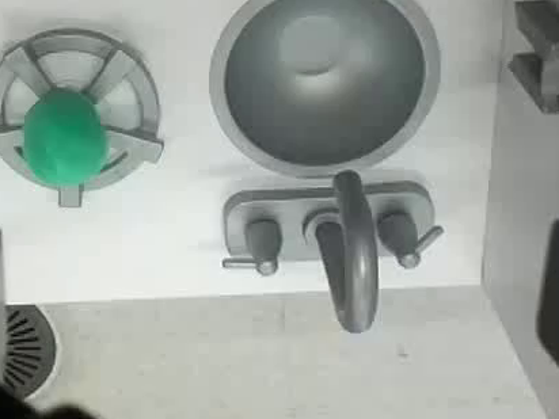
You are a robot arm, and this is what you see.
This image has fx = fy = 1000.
Which is farther from the spot the photo was taken from, the spot at pixel (527, 189) or the spot at pixel (246, 309)?
Answer:
the spot at pixel (246, 309)
What's the depth of the spot at pixel (297, 126) in this frame, in cm?
Answer:
75.4cm
I'm trying to figure out how much farther back the spot at pixel (480, 378) is than the spot at pixel (204, 205). Any idea, in cm?
Answer:
67.3cm
